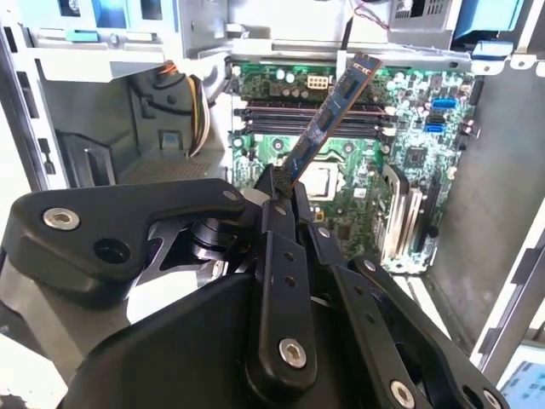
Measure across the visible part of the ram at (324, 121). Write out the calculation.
Actual size ≈ 5.9 cm
Endpoints: (289, 173), (370, 56)
Apparent size = √((370 − 289)² + (173 − 56)²) = 142 px
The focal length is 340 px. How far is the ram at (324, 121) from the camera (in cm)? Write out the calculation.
Distance from the camera = focal length × actual size ÷ apparent size = 340 × 5.9 ÷ 142 = 14.1 cm
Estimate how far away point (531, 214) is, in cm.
25.6
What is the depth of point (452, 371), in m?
0.080
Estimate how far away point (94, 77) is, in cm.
20.0
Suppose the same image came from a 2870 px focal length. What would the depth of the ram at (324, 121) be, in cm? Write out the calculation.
Distance from the camera = focal length × actual size ÷ apparent size = 2870 × 5.9 ÷ 142 = 119.2 cm
